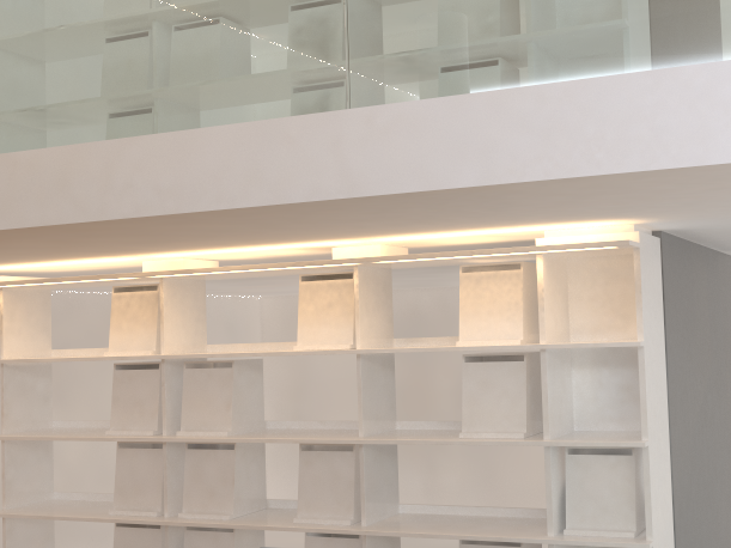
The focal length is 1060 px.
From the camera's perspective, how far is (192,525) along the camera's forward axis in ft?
13.8

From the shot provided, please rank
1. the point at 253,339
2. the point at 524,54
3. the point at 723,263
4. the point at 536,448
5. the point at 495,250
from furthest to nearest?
the point at 253,339 > the point at 536,448 > the point at 723,263 > the point at 495,250 > the point at 524,54

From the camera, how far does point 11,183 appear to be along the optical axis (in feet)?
10.3

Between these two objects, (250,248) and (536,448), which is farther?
(536,448)

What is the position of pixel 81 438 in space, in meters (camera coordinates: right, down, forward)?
(-1.17, 0.68, 4.48)

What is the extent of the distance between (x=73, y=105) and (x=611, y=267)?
193cm

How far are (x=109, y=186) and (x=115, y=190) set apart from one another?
0.08 ft

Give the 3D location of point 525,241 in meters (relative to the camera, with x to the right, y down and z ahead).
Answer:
(0.63, -0.13, 4.10)

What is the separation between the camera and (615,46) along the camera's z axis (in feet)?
8.04

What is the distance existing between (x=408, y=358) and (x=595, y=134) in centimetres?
616

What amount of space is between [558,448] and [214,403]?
56.4 inches

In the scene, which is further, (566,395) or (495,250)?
(566,395)

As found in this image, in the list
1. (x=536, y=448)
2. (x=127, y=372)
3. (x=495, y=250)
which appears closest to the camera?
(x=495, y=250)

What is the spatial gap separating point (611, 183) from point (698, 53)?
0.36m

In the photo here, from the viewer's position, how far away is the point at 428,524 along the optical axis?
393 centimetres

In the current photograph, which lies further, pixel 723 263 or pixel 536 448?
pixel 536 448

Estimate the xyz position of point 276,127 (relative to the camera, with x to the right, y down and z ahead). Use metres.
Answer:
(-0.22, -0.38, 2.74)

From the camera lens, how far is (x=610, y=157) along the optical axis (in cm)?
234

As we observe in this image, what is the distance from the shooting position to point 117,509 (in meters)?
4.52

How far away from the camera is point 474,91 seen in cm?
261

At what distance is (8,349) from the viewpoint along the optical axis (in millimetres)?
4829

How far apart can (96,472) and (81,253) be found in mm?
3517

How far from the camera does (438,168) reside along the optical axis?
253 centimetres
